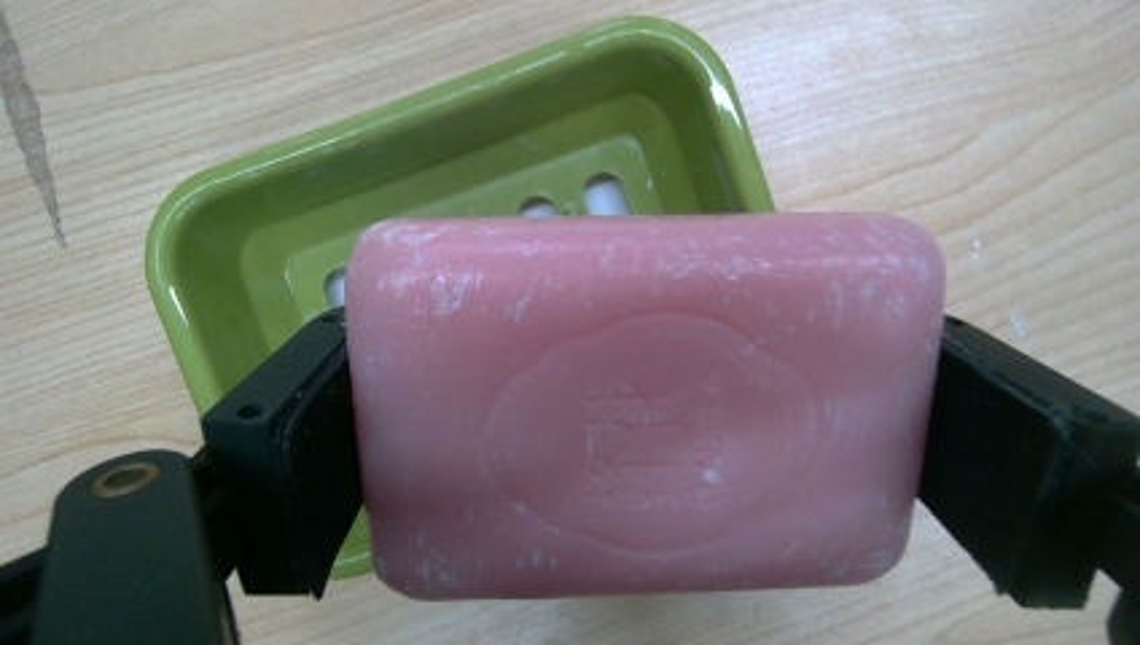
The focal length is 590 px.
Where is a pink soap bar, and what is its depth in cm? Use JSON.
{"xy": [643, 382], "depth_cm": 6.9}
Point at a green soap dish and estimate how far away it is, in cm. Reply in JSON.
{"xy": [611, 108], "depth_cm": 13.8}
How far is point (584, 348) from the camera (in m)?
0.068
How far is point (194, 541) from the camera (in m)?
0.054
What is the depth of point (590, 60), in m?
0.119
